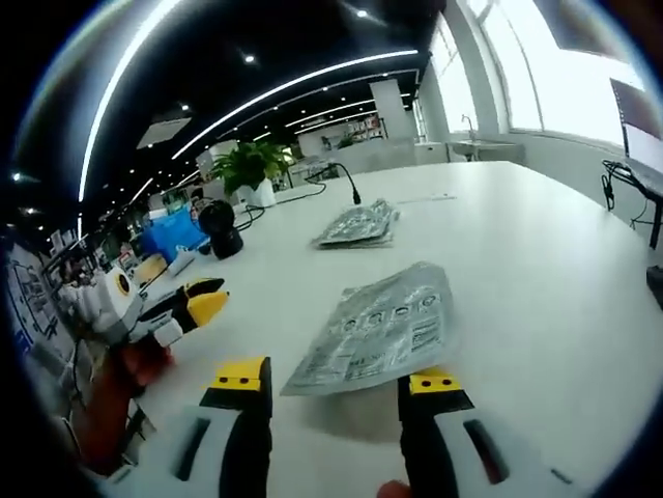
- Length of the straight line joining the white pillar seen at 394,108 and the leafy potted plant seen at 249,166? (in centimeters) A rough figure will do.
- The leafy potted plant seen at 249,166 lies at a distance from the white pillar seen at 394,108 of about 493 centimeters.
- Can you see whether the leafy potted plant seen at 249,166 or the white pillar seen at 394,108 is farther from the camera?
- Of the leafy potted plant seen at 249,166 and the white pillar seen at 394,108, the one sitting further away is the white pillar.
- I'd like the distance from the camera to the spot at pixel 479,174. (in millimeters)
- The camera sees the spot at pixel 479,174 at a depth of 589 millimeters.
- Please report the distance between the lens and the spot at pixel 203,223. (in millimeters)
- Relative to the camera, the spot at pixel 203,223 sits at a depth of 431 millimeters.
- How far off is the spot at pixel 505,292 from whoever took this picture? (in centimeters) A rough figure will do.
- From where the picture was taken, the spot at pixel 505,292 is about 19 centimeters away.
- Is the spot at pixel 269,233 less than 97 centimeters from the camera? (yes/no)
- Yes.
